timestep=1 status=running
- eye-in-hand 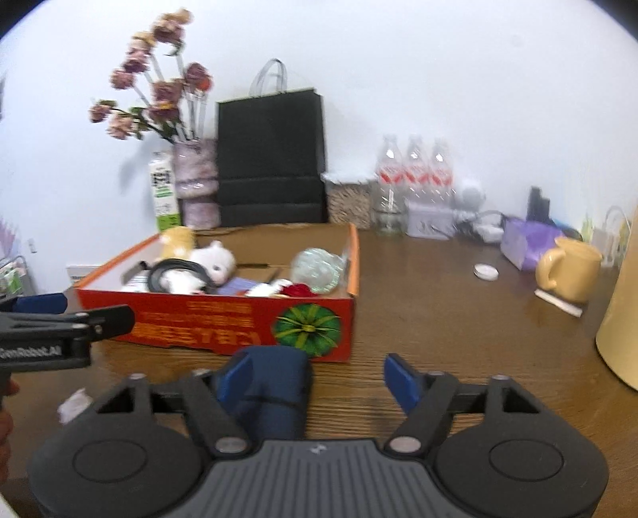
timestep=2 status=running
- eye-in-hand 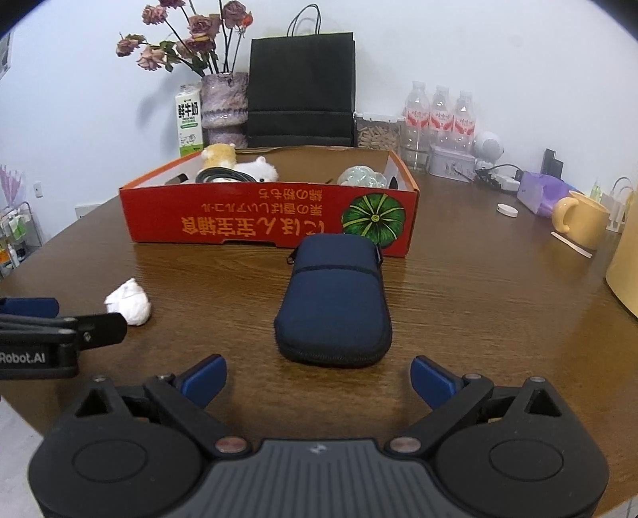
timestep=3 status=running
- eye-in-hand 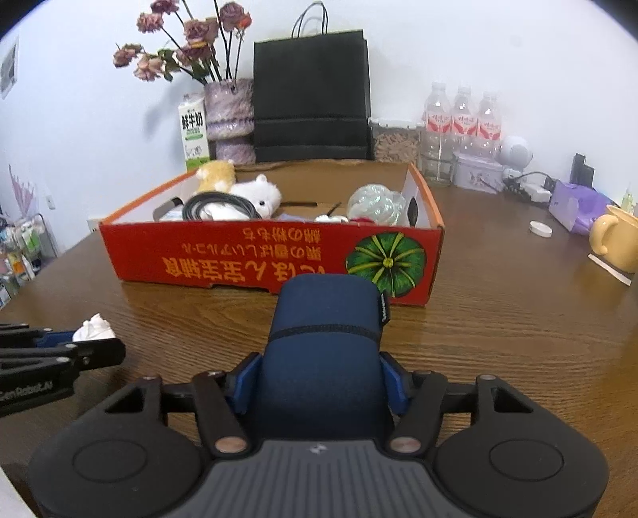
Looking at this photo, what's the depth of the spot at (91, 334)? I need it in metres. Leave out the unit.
0.155
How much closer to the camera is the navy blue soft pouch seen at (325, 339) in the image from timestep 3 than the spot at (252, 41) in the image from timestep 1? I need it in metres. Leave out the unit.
0.449
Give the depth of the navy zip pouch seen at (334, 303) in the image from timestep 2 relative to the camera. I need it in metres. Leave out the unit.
0.189
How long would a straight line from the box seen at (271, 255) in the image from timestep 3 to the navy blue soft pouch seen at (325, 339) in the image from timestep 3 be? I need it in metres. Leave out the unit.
0.125
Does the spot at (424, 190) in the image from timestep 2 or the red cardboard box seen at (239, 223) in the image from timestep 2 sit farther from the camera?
spot at (424, 190) in the image from timestep 2
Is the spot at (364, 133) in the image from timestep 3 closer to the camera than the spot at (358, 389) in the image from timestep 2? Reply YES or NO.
NO
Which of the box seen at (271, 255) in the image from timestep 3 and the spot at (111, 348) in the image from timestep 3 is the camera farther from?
box seen at (271, 255) in the image from timestep 3
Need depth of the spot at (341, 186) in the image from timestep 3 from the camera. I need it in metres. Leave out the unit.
0.407
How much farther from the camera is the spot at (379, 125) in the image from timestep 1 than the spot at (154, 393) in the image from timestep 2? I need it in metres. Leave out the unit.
0.565
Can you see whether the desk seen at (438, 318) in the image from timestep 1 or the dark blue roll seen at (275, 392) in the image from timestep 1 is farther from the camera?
desk
